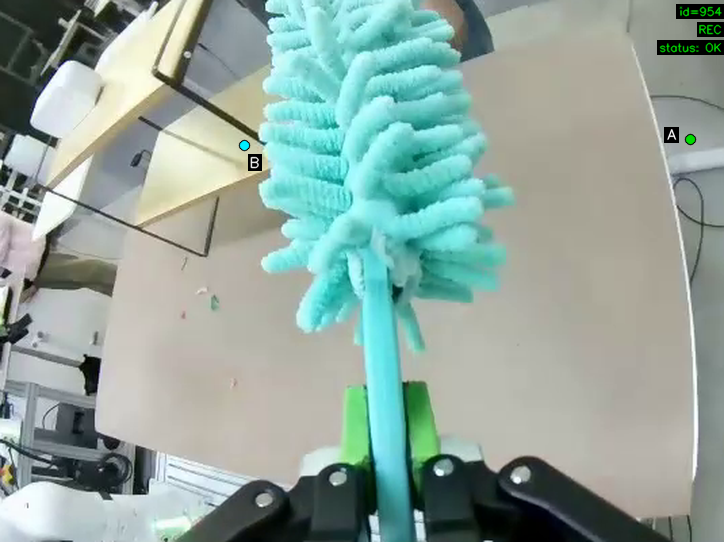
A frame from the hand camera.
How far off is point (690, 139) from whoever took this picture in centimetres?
114.0 cm from the camera.
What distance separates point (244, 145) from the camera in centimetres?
About 70.7 cm from the camera.
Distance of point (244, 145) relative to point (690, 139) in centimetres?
119.6 cm
